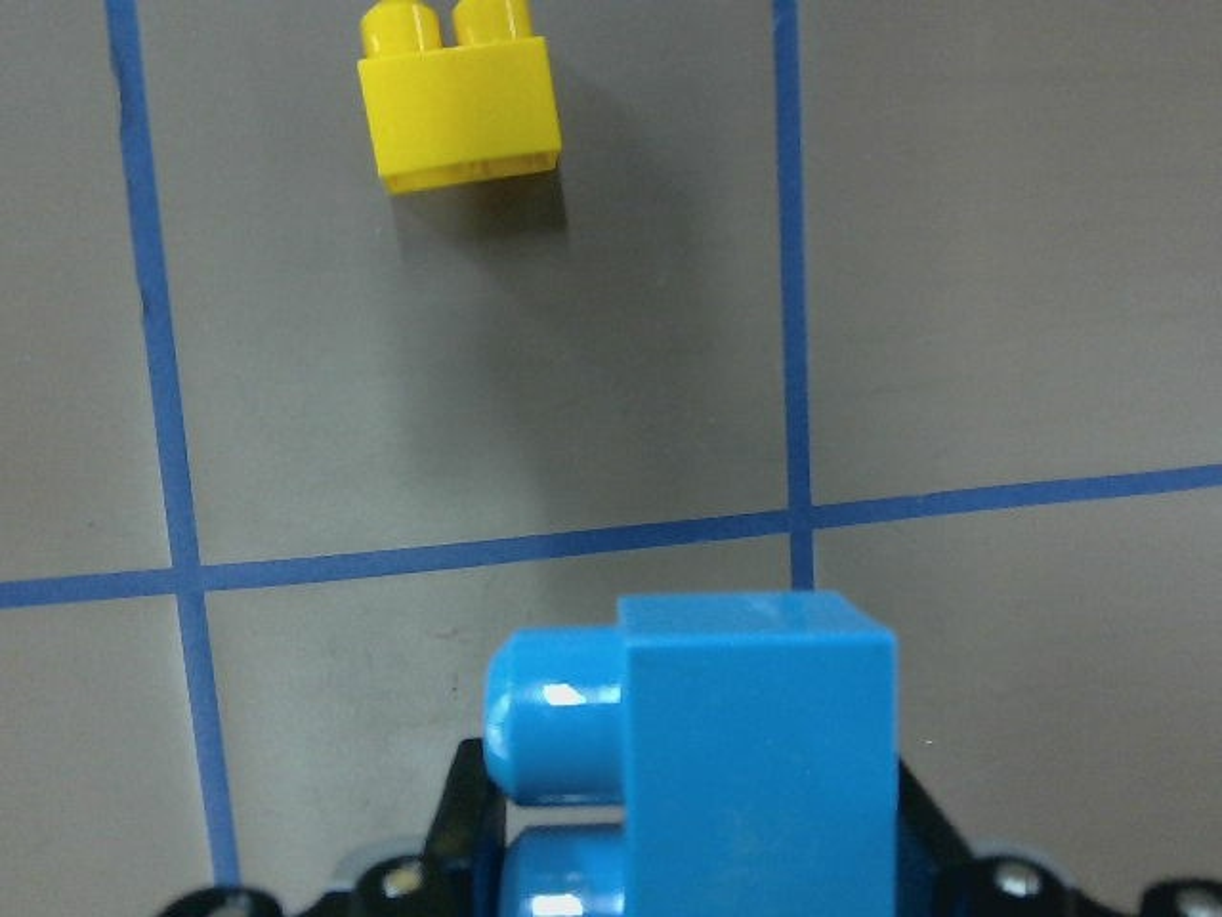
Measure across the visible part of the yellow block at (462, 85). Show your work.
True size ≈ 6.4 cm
Edges: (365, 100), (548, 72)
Size in the image = √((548 - 365)² + (100 - 72)²) = 185 px
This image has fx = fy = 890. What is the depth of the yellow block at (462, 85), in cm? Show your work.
Depth = focal length · true size / size in the image = 890 · 6.4 / 185 = 30.8 cm
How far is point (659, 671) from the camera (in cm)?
12.7
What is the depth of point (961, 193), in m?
0.394
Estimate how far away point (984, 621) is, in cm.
42.0
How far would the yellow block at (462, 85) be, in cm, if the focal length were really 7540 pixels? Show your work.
Depth = focal length · true size / size in the image = 7540 · 6.4 / 185 = 260.8 cm
